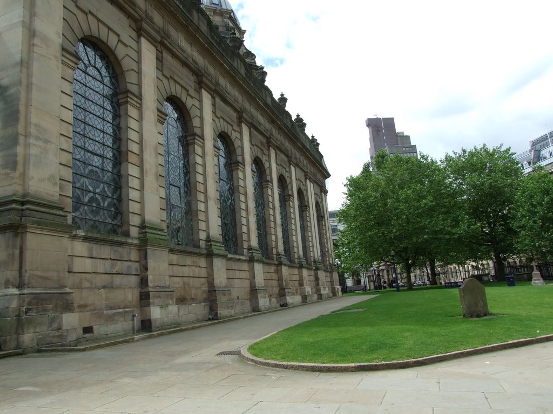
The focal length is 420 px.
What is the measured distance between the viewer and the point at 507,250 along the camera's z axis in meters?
44.5

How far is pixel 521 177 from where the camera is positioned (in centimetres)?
4612

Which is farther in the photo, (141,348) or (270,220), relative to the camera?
(270,220)

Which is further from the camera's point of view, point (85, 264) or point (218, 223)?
point (218, 223)

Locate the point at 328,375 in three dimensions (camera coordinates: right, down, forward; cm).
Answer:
(84, 271, 669)

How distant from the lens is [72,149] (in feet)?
41.6

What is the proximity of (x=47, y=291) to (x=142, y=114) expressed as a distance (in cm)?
799

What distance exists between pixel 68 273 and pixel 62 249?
33.8 inches

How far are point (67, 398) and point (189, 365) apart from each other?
2688 millimetres

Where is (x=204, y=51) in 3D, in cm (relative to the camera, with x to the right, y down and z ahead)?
(-367, -800, 2139)

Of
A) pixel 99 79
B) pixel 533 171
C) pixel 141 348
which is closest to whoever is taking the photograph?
pixel 141 348

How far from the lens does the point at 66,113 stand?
12.4 meters

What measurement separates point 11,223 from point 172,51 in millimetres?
11539

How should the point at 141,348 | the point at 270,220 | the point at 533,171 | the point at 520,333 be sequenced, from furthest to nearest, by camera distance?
the point at 533,171 → the point at 270,220 → the point at 141,348 → the point at 520,333

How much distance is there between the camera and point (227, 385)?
6359 millimetres

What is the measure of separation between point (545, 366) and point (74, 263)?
11372 mm

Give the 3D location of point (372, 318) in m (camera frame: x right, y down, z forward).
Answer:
(3.20, 3.72, 13.91)

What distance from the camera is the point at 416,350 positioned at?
7.57 m

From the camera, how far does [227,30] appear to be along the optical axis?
30.5 metres

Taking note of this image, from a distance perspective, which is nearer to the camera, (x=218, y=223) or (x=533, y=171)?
(x=218, y=223)

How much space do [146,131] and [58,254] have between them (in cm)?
658

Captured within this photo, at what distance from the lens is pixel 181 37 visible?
1962 centimetres

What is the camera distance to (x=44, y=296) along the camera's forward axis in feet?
34.1
